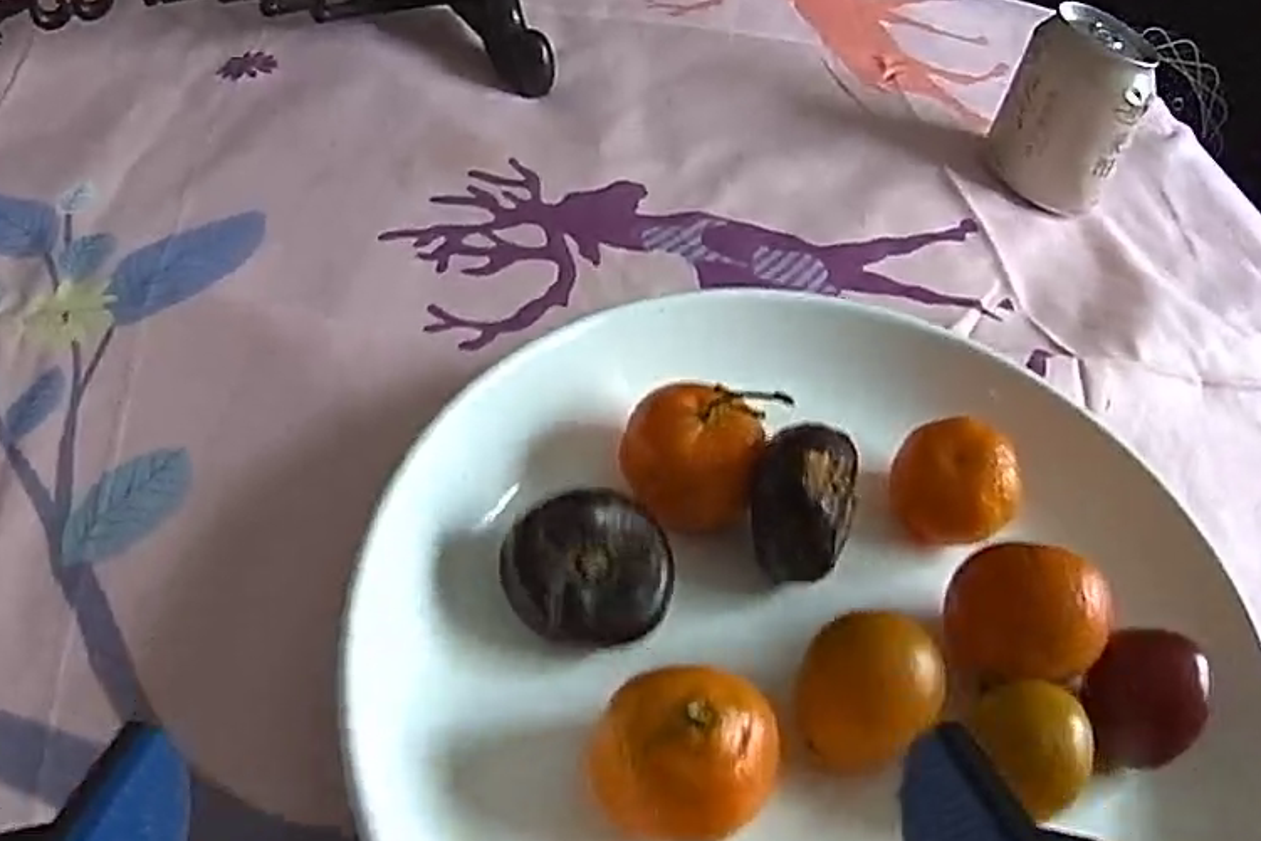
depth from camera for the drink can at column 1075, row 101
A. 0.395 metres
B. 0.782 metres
A
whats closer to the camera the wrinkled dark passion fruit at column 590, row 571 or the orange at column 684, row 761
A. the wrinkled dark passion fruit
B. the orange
B
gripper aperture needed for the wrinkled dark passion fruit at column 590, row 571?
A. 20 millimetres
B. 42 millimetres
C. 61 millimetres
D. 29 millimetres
B
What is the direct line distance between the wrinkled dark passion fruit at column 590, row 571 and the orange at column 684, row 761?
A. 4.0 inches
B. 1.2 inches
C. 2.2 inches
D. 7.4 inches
C
